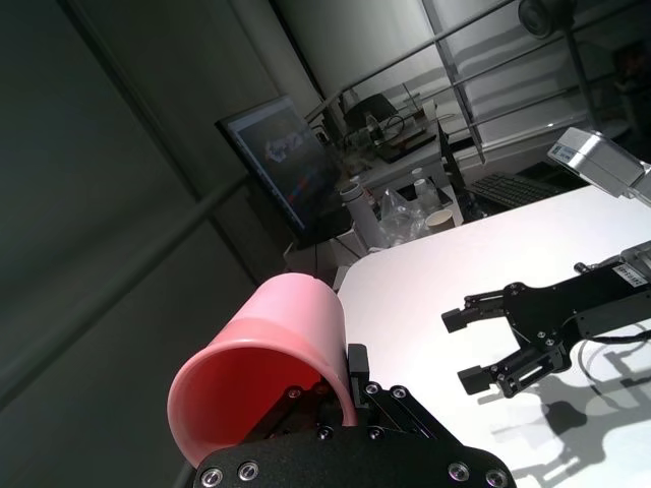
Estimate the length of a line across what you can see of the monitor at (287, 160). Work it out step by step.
Real size: about 36.2 cm
Endpoints: (251, 109), (322, 208)
Apparent size = sqrt((322 - 251)^2 + (208 - 109)^2) = 122 px
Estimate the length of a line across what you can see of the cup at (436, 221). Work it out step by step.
Real size: about 6.6 cm
Endpoints: (427, 225), (452, 217)
Apparent size = sqrt((452 - 427)^2 + (225 - 217)^2) = 26 px
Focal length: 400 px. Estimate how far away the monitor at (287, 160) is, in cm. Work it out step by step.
Distance from the camera = focal length * real size / apparent size = 400 * 36.2 / 122 = 118.7 cm
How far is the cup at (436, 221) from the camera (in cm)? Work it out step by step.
Distance from the camera = focal length * real size / apparent size = 400 * 6.6 / 26 = 101.5 cm
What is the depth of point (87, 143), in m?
1.067
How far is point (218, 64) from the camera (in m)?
1.952
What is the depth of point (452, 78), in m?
2.868
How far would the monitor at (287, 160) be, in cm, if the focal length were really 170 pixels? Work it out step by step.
Distance from the camera = focal length * real size / apparent size = 170 * 36.2 / 122 = 50.4 cm
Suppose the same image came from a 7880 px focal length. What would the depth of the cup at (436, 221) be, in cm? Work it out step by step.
Distance from the camera = focal length * real size / apparent size = 7880 * 6.6 / 26 = 2000.3 cm
